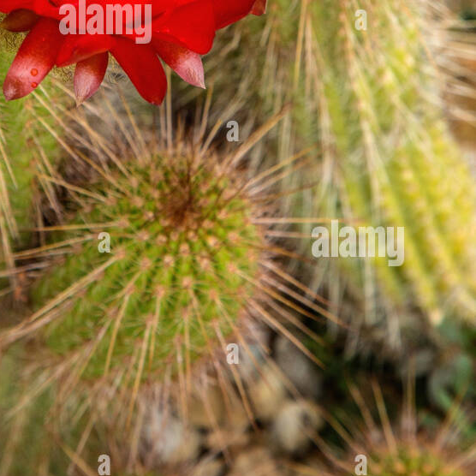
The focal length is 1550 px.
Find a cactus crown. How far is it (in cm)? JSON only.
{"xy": [161, 264], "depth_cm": 37.9}
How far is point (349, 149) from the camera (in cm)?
47.5
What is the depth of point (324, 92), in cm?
45.9
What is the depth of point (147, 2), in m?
0.318
